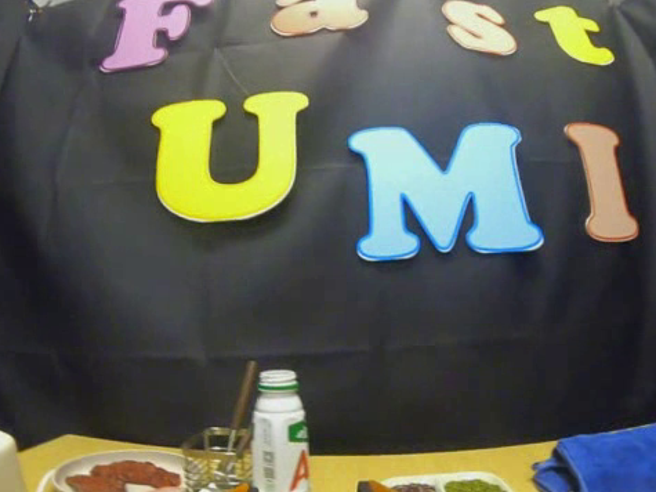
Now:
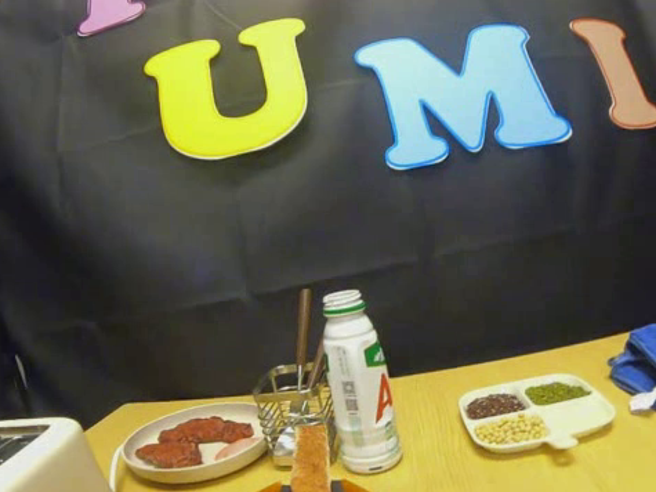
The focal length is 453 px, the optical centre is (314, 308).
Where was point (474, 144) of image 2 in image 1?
[445, 244]
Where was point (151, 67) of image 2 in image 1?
[158, 117]
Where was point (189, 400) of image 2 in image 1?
[126, 442]
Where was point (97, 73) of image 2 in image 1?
[108, 113]
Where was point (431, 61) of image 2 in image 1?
[420, 155]
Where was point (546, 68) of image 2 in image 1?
[530, 173]
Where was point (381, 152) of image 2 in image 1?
[354, 241]
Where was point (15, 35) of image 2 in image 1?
[44, 55]
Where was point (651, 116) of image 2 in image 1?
[628, 229]
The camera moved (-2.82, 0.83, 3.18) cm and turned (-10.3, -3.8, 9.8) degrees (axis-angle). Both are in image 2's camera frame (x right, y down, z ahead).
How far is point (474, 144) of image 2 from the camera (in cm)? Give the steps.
In image 1: (445, 244)
Lens distortion: too large to triangulate
Depth ≈ 70.1 cm
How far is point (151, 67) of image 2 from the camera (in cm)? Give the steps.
In image 1: (158, 117)
Lens distortion: too large to triangulate
Depth ≈ 73.6 cm
